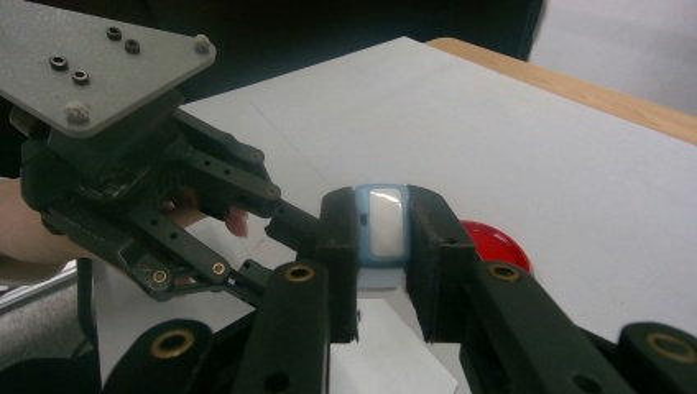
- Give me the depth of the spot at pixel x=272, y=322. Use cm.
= 5.7
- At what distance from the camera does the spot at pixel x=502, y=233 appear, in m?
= 0.248
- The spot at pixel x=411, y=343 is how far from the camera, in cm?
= 21.1
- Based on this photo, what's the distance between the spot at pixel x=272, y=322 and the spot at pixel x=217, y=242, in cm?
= 24.7
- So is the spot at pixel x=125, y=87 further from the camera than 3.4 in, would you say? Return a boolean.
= true
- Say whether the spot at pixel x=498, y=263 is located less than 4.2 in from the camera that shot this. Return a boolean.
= true
